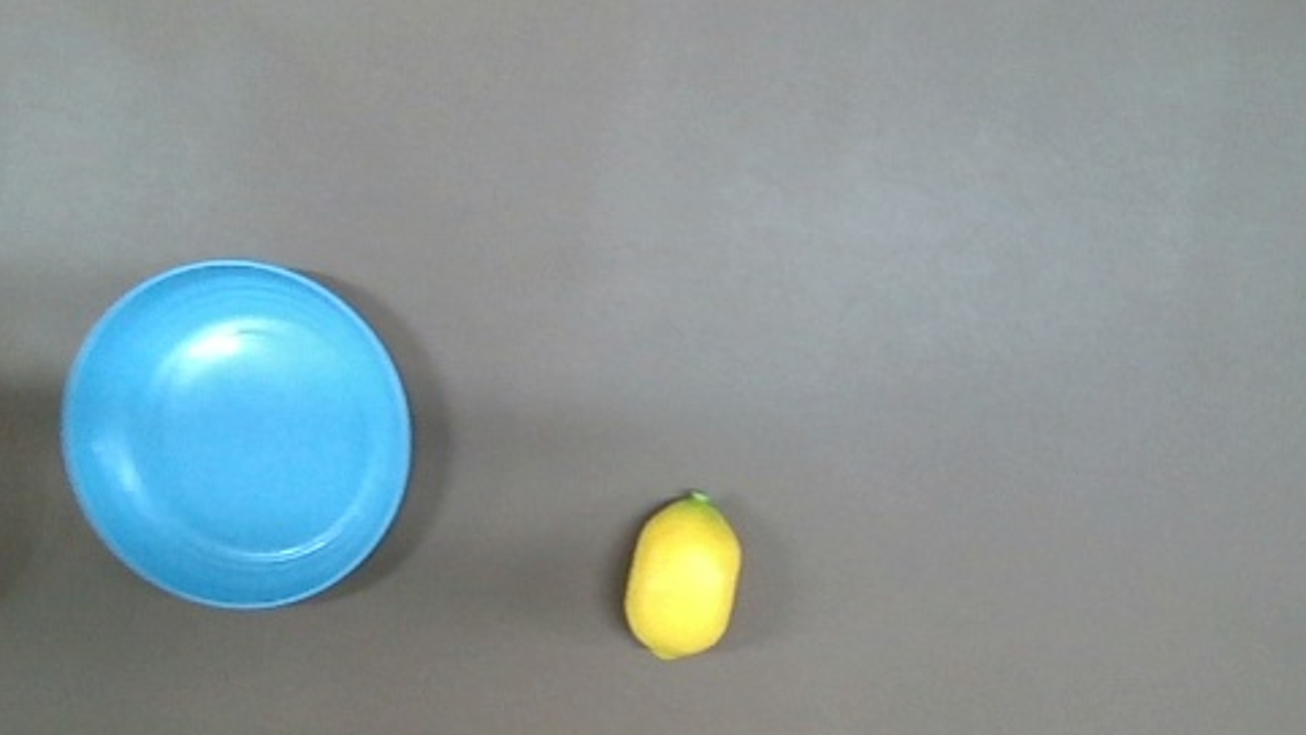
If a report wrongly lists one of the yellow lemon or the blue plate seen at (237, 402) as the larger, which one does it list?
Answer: the yellow lemon
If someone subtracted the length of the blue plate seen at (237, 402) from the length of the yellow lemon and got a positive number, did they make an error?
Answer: yes
